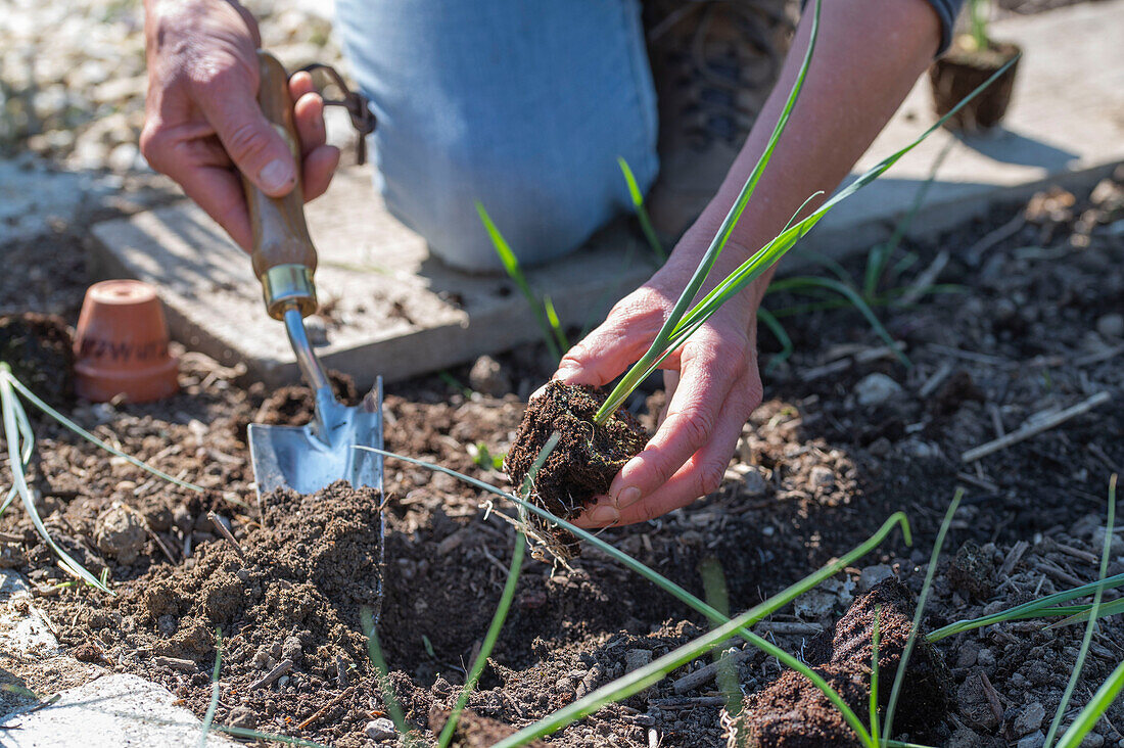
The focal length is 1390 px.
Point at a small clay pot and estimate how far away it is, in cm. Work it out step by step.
Position in the image: (123, 344)
Endpoints: (113, 280), (131, 402)
Size in pixels = √((131 - 113)² + (402 - 280)²) = 123 px
Real size ≈ 7.8 cm
Distance from the camera = focal length × real size / size in pixels = 1390 × 7.8 / 123 = 88.1 cm
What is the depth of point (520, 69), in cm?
103.8
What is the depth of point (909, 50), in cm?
76.4
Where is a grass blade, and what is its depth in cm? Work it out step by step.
Position in the image: (693, 603)
Endpoints: (360, 446), (868, 734)
Size in pixels = √((868 - 360)² + (734 - 446)²) = 584 px
Real size ≈ 23.3 cm
Distance from the camera = focal length × real size / size in pixels = 1390 × 23.3 / 584 = 55.5 cm
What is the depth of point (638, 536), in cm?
78.5
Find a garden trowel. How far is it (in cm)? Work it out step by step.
Position in the image: (293, 304)
Endpoints: (260, 51), (324, 486)
Size in pixels = √((324 - 260)² + (486 - 51)²) = 440 px
Real size ≈ 25.4 cm
Distance from the camera = focal length × real size / size in pixels = 1390 × 25.4 / 440 = 80.2 cm
